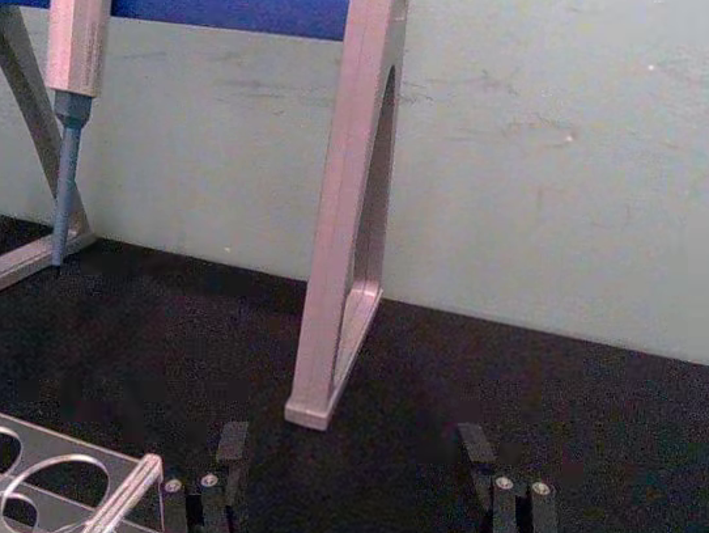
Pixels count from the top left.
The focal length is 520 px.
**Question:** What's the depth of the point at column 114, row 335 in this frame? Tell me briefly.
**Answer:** It's roughly 35.0 cm from the lens.

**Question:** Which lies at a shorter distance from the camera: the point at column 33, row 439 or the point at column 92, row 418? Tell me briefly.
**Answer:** That's the point at column 33, row 439.

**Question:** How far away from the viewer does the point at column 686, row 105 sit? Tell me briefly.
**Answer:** 34.7 cm or so.

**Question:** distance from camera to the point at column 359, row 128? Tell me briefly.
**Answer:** Roughly 25.9 cm from the viewpoint.

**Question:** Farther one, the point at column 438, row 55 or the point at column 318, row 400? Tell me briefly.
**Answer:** It would be the point at column 438, row 55.

